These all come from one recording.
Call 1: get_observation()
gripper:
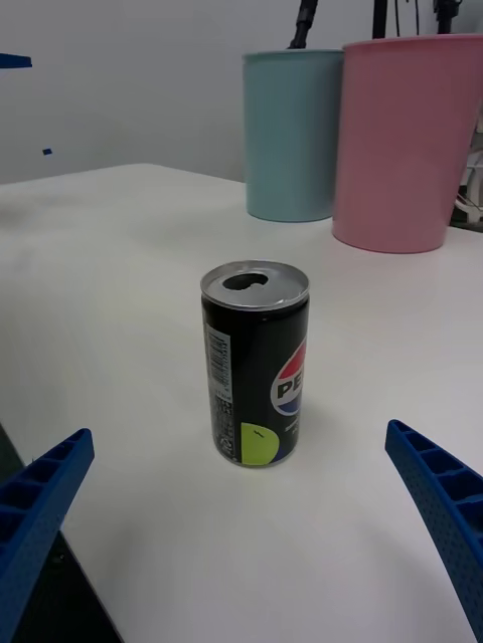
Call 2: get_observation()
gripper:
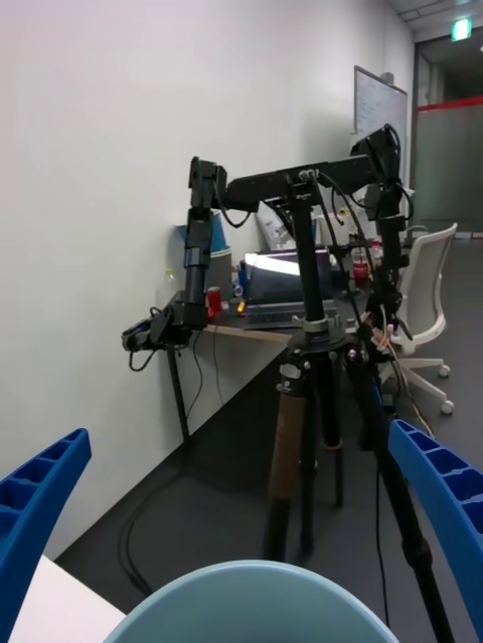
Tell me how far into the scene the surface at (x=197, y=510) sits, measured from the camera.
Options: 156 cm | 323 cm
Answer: 156 cm
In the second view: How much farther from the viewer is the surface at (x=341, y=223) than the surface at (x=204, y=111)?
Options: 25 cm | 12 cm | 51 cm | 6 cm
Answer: 51 cm
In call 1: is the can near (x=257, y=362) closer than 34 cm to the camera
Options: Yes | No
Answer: Yes
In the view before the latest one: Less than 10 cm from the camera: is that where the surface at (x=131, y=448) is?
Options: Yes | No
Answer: No
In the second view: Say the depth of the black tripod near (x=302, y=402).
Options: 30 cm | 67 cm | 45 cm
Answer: 67 cm
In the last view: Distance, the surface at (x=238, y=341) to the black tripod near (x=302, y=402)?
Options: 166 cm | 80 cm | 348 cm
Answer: 166 cm
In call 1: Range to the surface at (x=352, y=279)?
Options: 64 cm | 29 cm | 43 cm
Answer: 43 cm
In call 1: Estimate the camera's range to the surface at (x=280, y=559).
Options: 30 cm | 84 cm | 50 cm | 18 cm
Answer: 18 cm
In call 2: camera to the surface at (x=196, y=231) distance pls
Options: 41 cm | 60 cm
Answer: 60 cm
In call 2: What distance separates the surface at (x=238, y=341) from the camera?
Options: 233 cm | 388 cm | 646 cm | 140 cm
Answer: 233 cm
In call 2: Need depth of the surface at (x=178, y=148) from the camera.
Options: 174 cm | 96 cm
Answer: 174 cm
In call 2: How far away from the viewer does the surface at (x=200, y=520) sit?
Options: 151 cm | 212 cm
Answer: 151 cm
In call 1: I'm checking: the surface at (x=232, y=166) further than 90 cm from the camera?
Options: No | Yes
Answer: Yes
